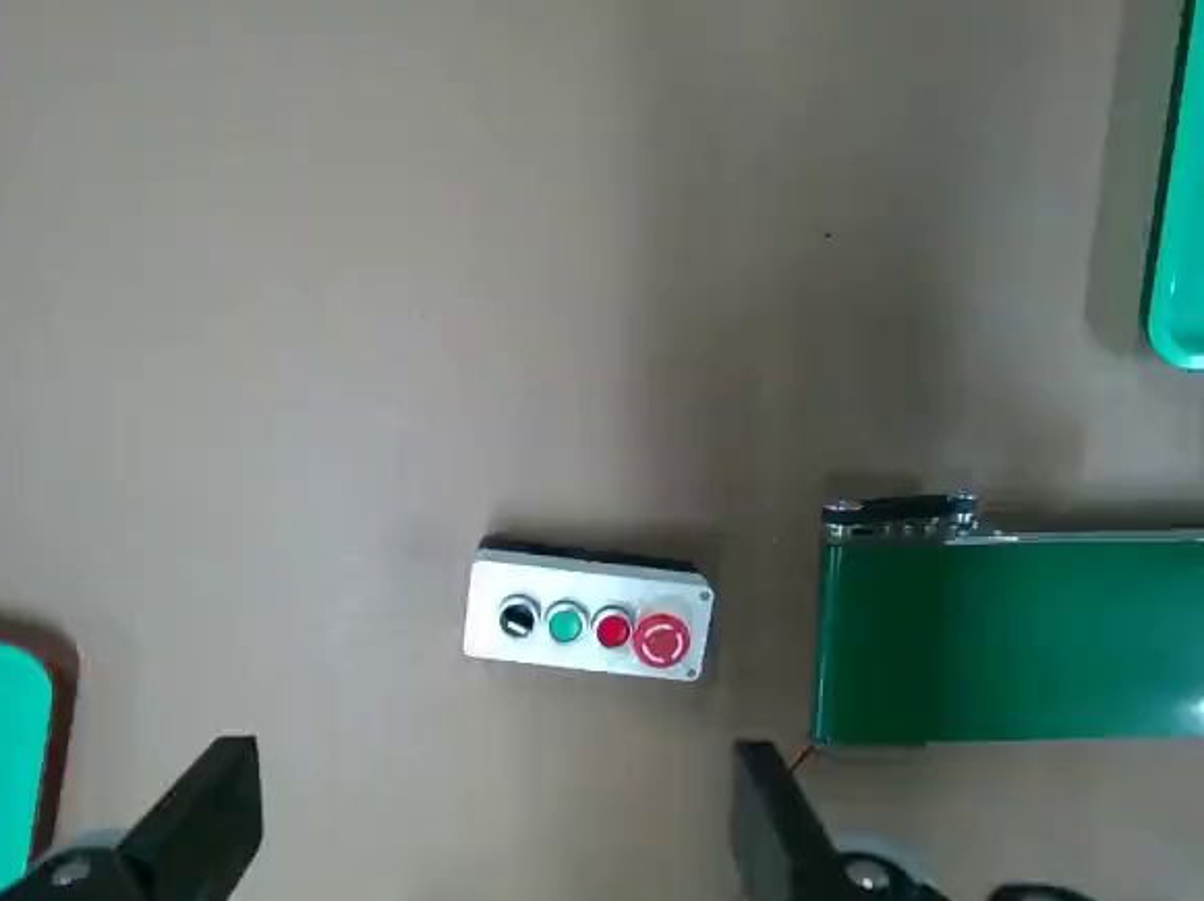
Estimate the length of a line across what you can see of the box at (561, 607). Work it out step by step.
Real span ≈ 17.1 cm
Edge pixels: (466, 594), (709, 627)
Apparent span = √((709 - 466)² + (627 - 594)²) = 245 px
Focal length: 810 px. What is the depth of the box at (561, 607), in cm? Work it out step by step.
Depth = focal length · real span / apparent span = 810 · 17.1 / 245 = 56.5 cm
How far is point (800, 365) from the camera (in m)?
0.60
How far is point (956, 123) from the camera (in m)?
0.57
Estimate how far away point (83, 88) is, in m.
0.56
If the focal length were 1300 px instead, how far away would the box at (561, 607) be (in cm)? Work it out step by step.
Depth = focal length · real span / apparent span = 1300 · 17.1 / 245 = 90.7 cm
